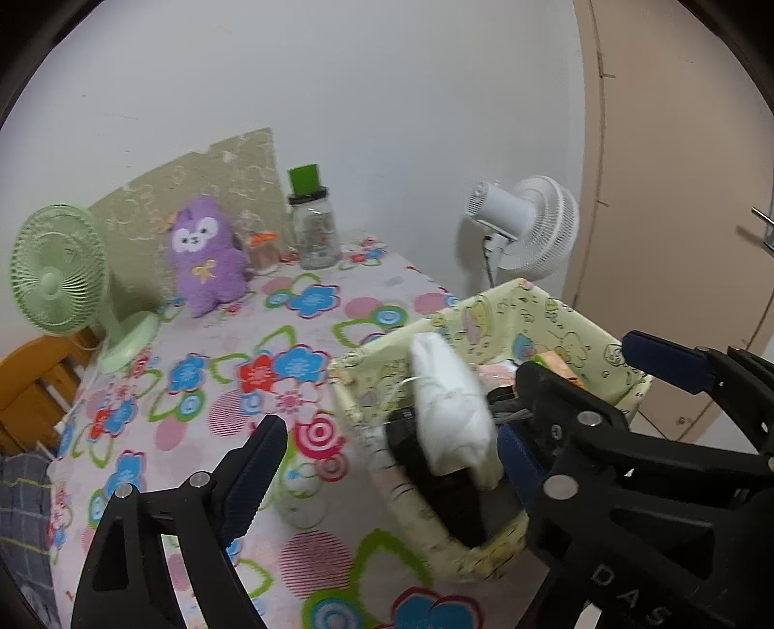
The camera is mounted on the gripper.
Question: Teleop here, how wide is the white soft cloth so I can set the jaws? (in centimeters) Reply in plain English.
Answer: My estimate is 3.3 cm.

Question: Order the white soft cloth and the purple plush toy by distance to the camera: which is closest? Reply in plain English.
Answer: The white soft cloth is in front.

